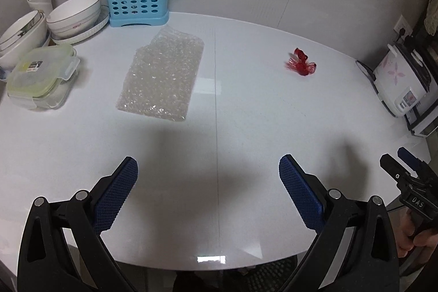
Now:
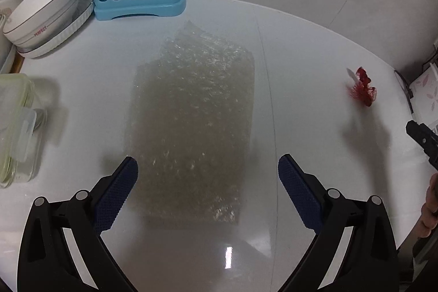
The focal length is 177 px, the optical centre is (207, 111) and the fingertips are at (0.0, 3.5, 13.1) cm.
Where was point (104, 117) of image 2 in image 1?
[114, 74]
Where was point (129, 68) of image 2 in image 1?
[130, 53]
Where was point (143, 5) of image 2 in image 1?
[141, 18]
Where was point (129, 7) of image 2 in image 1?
[133, 19]
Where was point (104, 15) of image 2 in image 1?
[116, 23]
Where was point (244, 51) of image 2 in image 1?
[198, 39]
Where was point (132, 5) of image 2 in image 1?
[134, 17]
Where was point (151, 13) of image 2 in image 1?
[146, 23]
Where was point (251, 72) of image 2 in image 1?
[201, 50]
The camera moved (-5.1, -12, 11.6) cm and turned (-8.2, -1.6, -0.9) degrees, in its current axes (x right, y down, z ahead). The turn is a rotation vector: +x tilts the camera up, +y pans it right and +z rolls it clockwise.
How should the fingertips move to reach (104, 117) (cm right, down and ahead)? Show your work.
Same point in image 1: (114, 74)
Lens distortion: too large to triangulate
Depth by eye ≈ 16.5 cm
Right of the camera ≈ -10.9 cm
Down from the camera ≈ 0.7 cm
From the fingertips = (right, down, depth) - fingertips = (-10.9, 0.7, 16.5) - (0.0, 3.5, 13.1) = (-10.9, -2.8, 3.4) cm
Would closing now pinch that exact spot? no
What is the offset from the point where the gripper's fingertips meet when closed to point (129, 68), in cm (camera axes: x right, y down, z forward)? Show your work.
Same point in image 1: (130, 53)
Lens distortion: too large to triangulate
Depth by eye ≈ 19.4 cm
Right of the camera ≈ -9.4 cm
Down from the camera ≈ -5.2 cm
From the fingertips = (right, down, depth) - fingertips = (-9.4, -5.2, 19.4) - (0.0, 3.5, 13.1) = (-9.4, -8.7, 6.3) cm
Would closing now pinch that exact spot? no
